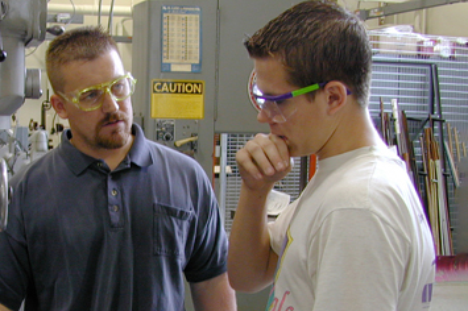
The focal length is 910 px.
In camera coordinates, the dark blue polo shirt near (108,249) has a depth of 183cm.
